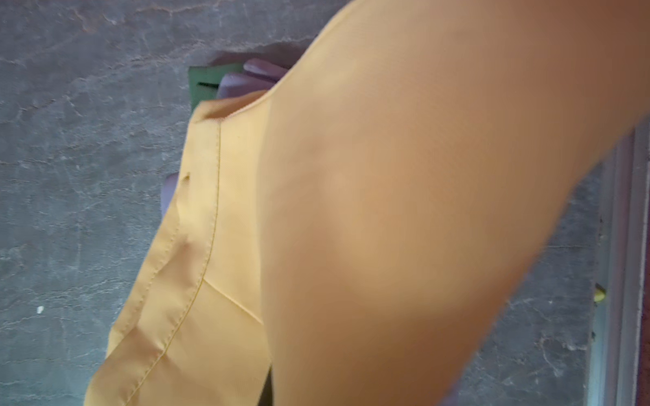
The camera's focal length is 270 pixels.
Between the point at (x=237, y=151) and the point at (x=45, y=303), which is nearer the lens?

The point at (x=237, y=151).

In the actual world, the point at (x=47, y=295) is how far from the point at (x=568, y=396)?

436 mm.

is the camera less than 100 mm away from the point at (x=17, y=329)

No.

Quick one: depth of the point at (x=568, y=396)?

214 mm.

